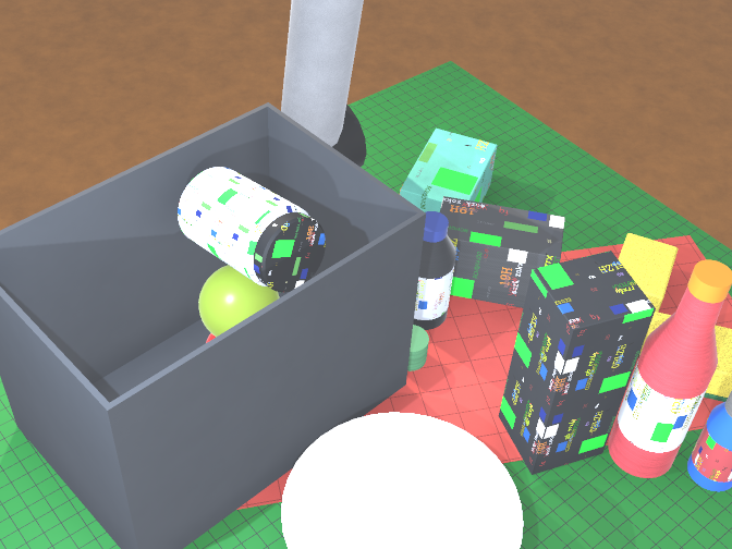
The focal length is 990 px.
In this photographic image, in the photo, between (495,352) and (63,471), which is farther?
(495,352)

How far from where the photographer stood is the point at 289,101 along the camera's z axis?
3.189ft

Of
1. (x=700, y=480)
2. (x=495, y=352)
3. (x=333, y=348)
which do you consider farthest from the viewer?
(x=495, y=352)

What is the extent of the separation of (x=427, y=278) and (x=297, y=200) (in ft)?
0.47

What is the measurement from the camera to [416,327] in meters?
0.97

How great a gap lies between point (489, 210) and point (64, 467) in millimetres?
482

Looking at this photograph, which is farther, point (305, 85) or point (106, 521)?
point (305, 85)

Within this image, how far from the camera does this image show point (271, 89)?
292.0cm

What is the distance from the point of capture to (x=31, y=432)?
87.0 centimetres

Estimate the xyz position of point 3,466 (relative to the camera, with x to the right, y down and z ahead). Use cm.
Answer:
(-31.7, 16.9, 87.2)

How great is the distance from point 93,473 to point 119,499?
0.124 feet

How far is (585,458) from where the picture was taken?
35.58 inches

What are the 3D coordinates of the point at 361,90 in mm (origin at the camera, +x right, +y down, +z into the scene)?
(-14, -543, 2938)

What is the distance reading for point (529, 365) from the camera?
0.84m

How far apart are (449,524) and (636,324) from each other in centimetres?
23.5

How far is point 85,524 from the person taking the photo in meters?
0.84

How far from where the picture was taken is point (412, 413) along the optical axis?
0.91 meters

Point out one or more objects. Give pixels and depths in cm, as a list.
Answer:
- bottle [435,272]: 95.2 cm
- jar [252,229]: 78.3 cm
- box [499,248]: 98.6 cm
